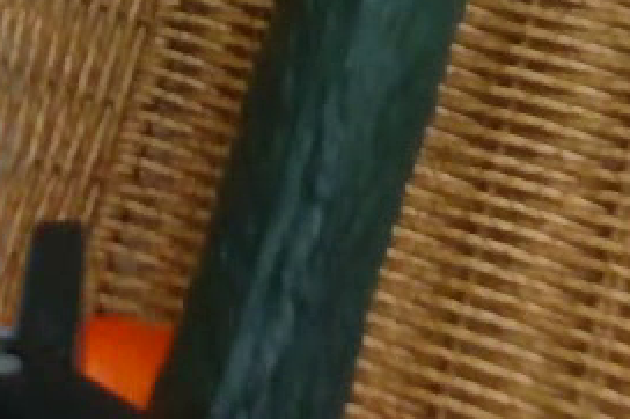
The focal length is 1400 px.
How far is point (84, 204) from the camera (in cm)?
34.5
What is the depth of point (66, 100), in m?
0.347
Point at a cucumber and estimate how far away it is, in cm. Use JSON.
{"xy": [353, 59], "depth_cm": 28.5}
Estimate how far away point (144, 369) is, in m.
0.283
